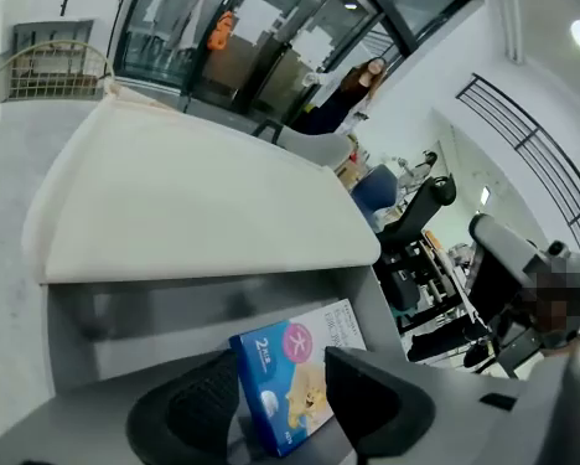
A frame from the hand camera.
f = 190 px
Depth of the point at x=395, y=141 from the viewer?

348.7 centimetres

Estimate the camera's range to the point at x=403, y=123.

314.7 centimetres

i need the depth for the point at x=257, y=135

99.4 centimetres

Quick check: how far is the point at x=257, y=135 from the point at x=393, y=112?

323.3 centimetres

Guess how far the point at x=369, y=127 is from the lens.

307.0 centimetres

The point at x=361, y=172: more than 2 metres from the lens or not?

Yes

